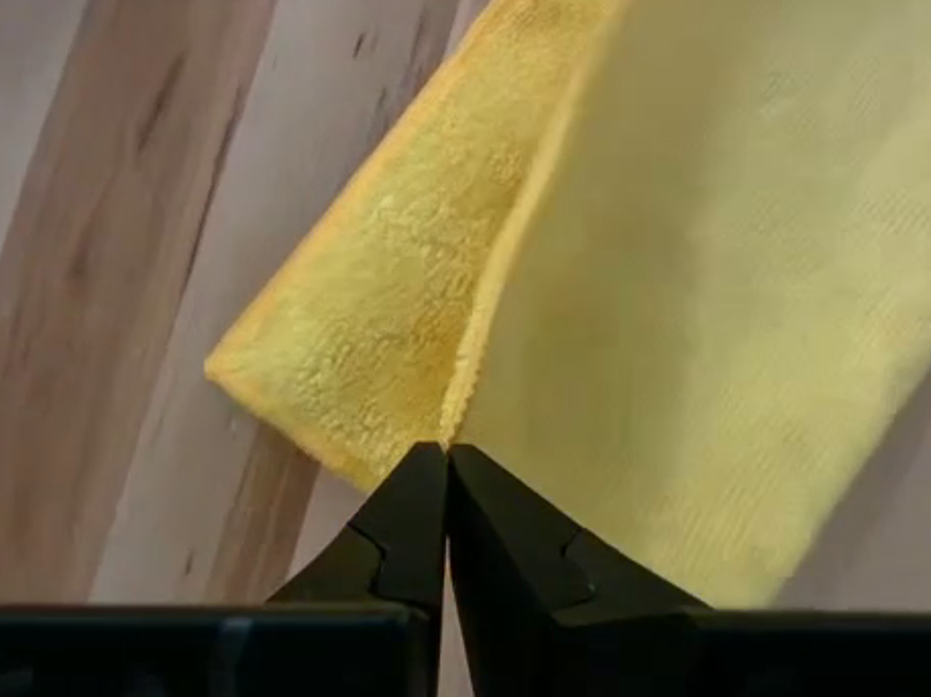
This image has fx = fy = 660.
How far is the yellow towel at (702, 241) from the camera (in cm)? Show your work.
Real size ~ 15.2 cm
Edge pixels: (446, 67), (913, 384)
Size in pixels = sqrt((913 - 446)**2 + (384 - 67)**2) = 564 px
Depth = focal length * real size / size in pixels = 660 * 15.2 / 564 = 17.8 cm
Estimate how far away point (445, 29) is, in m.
0.175
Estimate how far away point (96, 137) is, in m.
0.163
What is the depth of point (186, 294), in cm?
16.4
